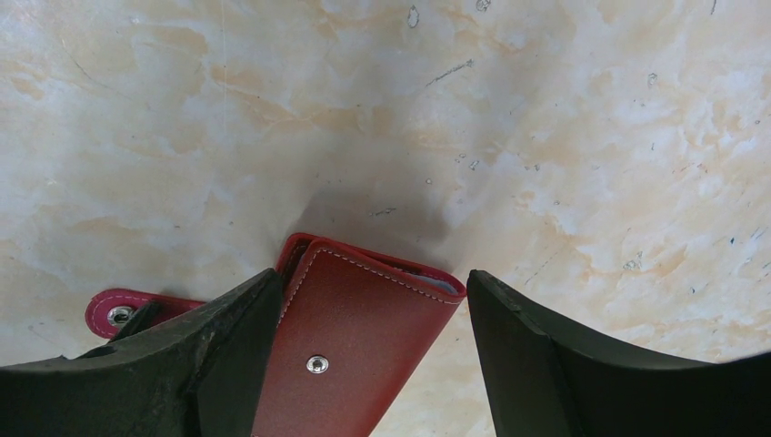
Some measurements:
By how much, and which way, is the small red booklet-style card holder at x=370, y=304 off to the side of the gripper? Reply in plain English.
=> Should be 0.2 cm left.
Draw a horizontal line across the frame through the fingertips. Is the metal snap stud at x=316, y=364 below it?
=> Yes.
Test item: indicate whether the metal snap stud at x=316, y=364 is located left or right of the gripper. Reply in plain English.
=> Easy: left.
